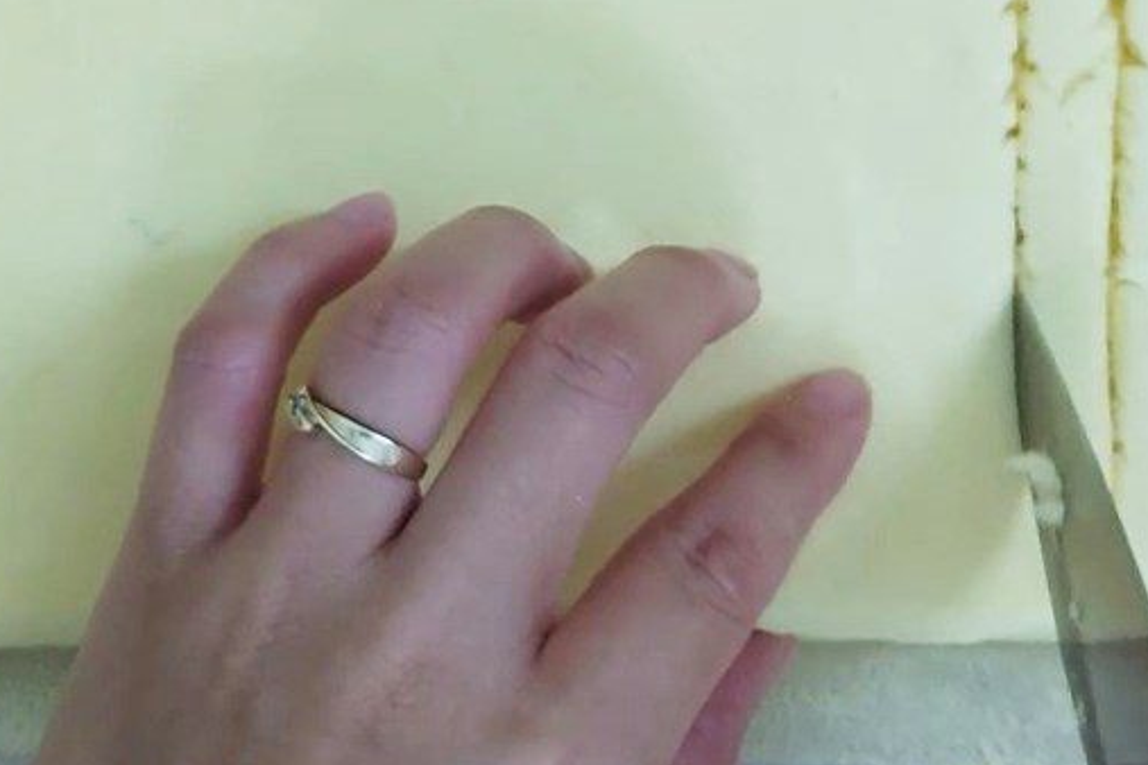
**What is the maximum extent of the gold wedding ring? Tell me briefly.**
The estimated length of the gold wedding ring is 0.020 meters.

